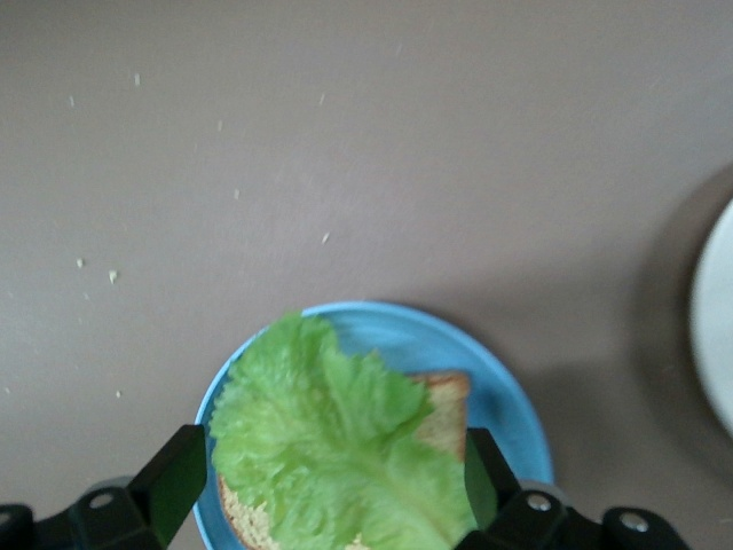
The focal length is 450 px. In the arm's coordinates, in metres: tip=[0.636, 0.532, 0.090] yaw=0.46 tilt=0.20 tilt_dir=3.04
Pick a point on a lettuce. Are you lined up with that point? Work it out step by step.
Lettuce: pixel (314, 424)
Where the gripper would land: (366, 394)
Error right in the picture ≈ -0.026 m
Error up in the picture ≈ -0.014 m
Picture right, in the arm's axes = (cos(yaw), sin(yaw)) = (cos(0.46), sin(0.46)) = (0.896, 0.444)
Picture up, in the arm's axes = (-sin(yaw), cos(yaw)) = (-0.444, 0.896)
Move = error right × picture right + error up × picture up = -0.026 × (0.896, 0.444) + (-0.014) × (-0.444, 0.896) = (-0.017, -0.024) m
Goal = tip + move = (0.636, 0.532) + (-0.017, -0.024) = (0.619, 0.508) m
Length of the move = √((-0.017)² + (-0.024)²) = 0.029 m
Lined up (within 0.02 m)? 0.029 ≥ 0.02, so no
